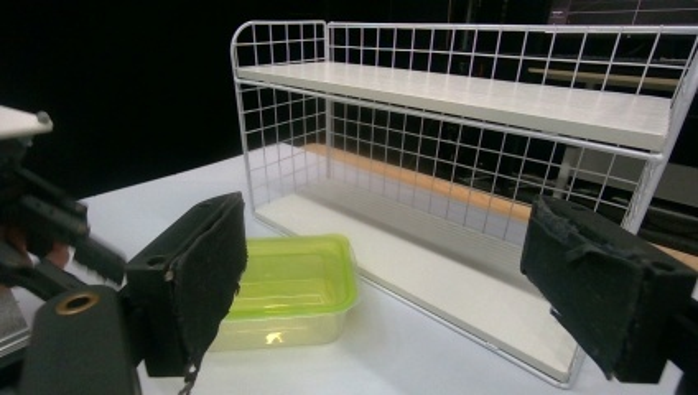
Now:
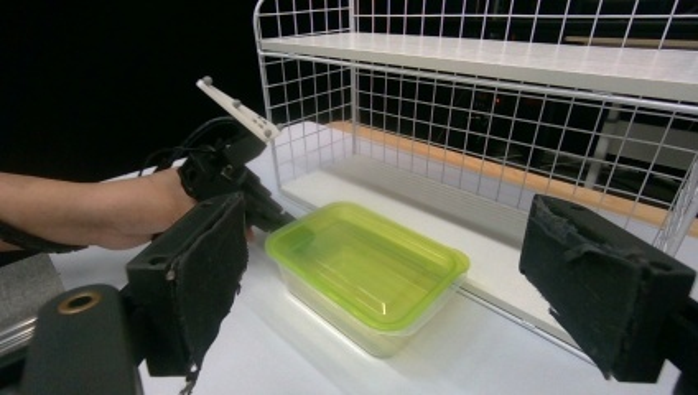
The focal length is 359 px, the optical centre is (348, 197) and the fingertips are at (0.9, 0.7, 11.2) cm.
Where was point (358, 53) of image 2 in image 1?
[332, 86]
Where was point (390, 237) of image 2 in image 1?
[363, 262]
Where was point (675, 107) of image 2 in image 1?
[615, 150]
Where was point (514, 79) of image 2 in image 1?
[477, 118]
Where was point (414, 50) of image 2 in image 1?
[385, 84]
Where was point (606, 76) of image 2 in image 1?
[556, 119]
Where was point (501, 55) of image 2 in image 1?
[465, 92]
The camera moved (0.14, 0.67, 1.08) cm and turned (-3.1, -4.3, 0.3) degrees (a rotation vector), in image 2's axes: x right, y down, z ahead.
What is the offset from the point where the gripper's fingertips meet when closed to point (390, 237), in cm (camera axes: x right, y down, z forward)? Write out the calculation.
Match in image 1: (363, 262)
Lens distortion: small
Corrected for the turn = (363, 262) rotated by (3.1, 4.3, -0.3) degrees = (390, 242)
Parallax in y = 242 - 237 = 5 px, too small to triangulate
Estimated depth ≈ 34.1 cm
Right of the camera = (x - centre x) · depth / focal length = (390 - 348) · 34.1 / 359 = 4.0 cm
Down from the camera = (y - centre y) · depth / focal length = (237 - 197) · 34.1 / 359 = 3.8 cm
Offset = (right, down, depth) - fingertips = (4.0, 3.8, 34.1) - (0.9, 0.7, 11.2) = (3.1, 3.1, 22.9) cm
Between the fingers? no
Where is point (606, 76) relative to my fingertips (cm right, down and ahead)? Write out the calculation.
Match in image 1: (556, 119)
Lens distortion: small
Corrected for the turn = (556, 119) rotated by (3.1, 4.3, -0.3) degrees = (596, 93)
Parallax in y = 93 - 76 = 17 px
Pixels from centre = 93 - 197 = -104 px
Depth = (focal length · move down - pixels from centre · move ahead) / parallax = (359 · 0.67 - (-104) · 1.08) / 17 = (240.53 - (-112.32)) / 17 = 352.85 / 17 = 20.8 cm
Right of the camera ≈ 15.1 cm
Down from the camera ≈ -7.1 cm
Offset = (right, down, depth) - fingertips = (15.1, -7.1, 20.8) - (0.9, 0.7, 11.2) = (14.2, -7.8, 9.6) cm
Between the fingers? no
